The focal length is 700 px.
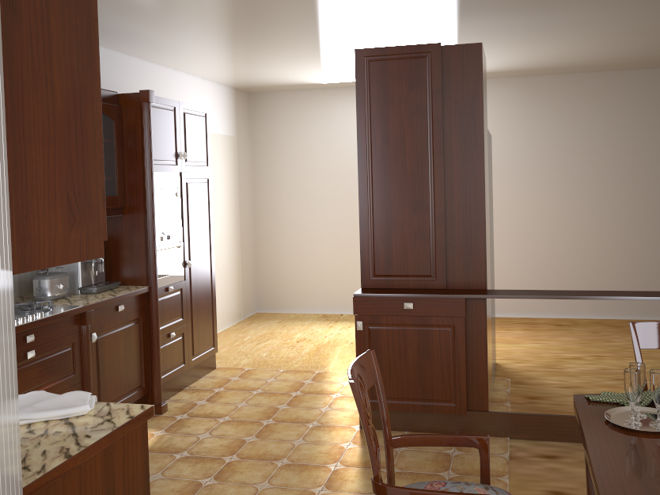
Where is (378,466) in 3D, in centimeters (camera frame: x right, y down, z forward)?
(13, 59, 193)

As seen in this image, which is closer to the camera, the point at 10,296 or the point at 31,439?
the point at 10,296

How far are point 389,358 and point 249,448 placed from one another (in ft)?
2.97

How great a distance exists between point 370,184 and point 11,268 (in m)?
2.87

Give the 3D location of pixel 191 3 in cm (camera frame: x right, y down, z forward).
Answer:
(-77, -135, 383)

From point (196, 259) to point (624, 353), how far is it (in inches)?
136

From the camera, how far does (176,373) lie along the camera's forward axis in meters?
4.87

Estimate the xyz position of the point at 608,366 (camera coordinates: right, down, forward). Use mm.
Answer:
(2094, 888, 5277)

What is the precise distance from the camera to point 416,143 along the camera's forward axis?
3.98 m

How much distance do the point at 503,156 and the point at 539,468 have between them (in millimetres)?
4199

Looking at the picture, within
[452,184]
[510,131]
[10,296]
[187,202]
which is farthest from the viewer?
[510,131]

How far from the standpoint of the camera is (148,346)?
14.7 ft

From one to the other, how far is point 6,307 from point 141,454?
82 cm

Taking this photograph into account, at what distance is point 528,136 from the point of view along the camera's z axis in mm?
7026

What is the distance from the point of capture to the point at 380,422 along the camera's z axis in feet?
13.4

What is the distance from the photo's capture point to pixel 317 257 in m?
7.72

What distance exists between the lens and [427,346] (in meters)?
3.90

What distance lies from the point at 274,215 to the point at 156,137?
130 inches

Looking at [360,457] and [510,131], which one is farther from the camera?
[510,131]

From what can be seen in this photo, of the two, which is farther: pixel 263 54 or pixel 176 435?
pixel 263 54

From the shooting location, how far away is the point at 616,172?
6.85m

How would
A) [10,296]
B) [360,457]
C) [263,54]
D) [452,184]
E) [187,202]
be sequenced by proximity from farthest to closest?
[263,54], [187,202], [452,184], [360,457], [10,296]

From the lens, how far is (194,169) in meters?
5.10
